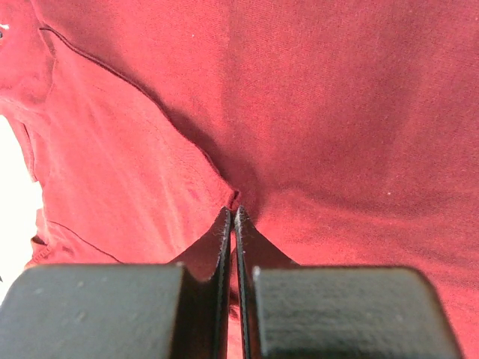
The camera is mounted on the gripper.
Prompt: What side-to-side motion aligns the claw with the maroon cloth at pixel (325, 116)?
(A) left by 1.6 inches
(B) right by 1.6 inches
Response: (B)

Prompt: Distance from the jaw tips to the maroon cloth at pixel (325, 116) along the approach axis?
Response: 0.9 inches

